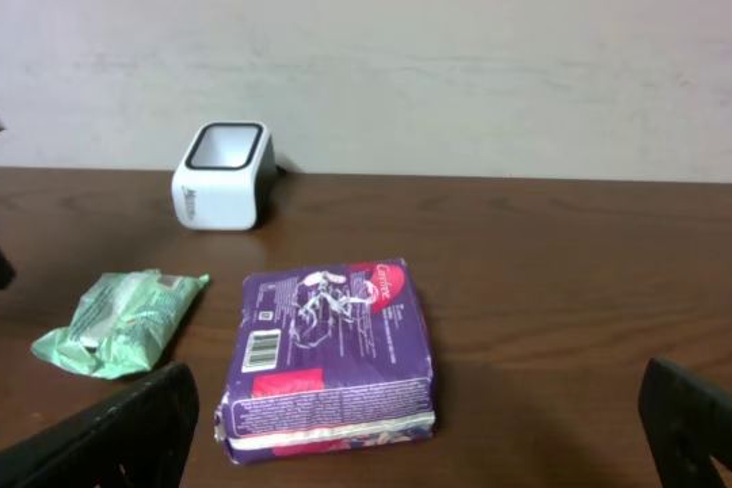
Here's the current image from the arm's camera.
Q: Relative to my gripper, is the green packet on the left or the right?
A: Left.
Q: Say how far the tool tip is from the purple pack. Round it.
A: 14 cm.
Q: What distance separates the green packet from the camera? Round it.
A: 28 cm.
